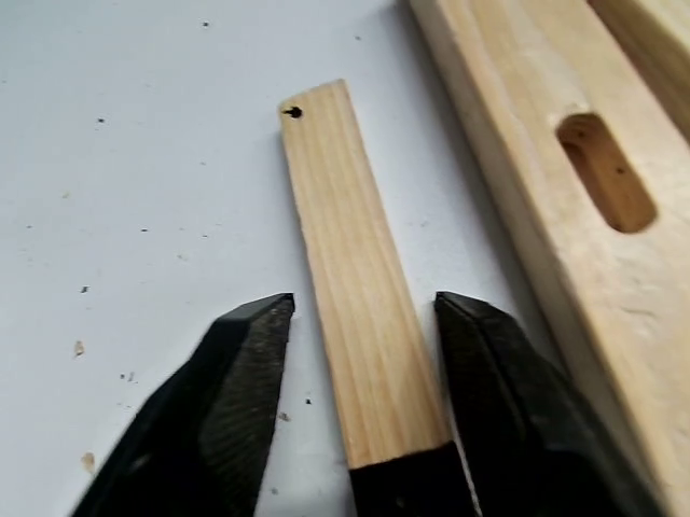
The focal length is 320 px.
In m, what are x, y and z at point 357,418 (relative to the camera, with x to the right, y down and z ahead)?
(0.001, 0.036, 0.083)

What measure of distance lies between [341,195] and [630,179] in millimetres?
77

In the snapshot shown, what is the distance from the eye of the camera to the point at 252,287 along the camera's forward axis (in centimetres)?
11.2

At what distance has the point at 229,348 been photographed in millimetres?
67

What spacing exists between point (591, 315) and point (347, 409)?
0.200 ft

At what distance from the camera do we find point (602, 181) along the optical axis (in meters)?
0.088

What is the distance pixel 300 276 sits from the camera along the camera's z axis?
4.37 inches

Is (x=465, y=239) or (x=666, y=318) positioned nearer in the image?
(x=666, y=318)

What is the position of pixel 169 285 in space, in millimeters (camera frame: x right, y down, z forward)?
(-67, 2, 118)

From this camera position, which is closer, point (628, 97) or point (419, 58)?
point (628, 97)

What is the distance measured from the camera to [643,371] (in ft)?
0.220

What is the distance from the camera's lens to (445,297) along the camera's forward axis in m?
0.091

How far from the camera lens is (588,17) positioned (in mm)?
95

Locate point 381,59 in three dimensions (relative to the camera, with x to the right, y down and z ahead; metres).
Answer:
(0.011, -0.087, 0.130)

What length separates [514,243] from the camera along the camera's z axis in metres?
0.098

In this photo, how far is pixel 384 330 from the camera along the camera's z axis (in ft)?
0.294

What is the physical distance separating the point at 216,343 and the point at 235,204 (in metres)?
0.070

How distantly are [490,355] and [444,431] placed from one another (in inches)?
1.00

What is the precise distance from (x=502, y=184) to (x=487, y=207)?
10mm
